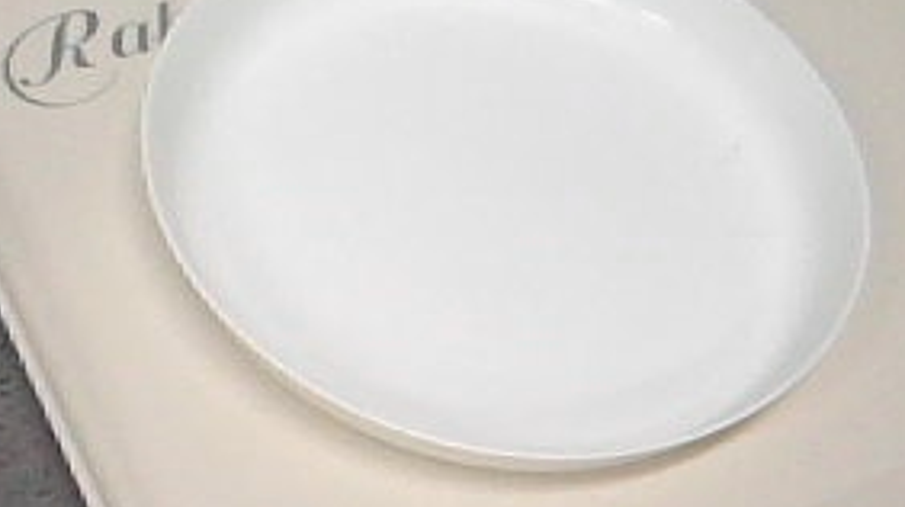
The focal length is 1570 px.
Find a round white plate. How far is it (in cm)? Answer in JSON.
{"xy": [499, 174], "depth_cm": 40.5}
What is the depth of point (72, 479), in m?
0.343
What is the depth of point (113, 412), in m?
0.352
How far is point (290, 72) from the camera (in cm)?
41.7
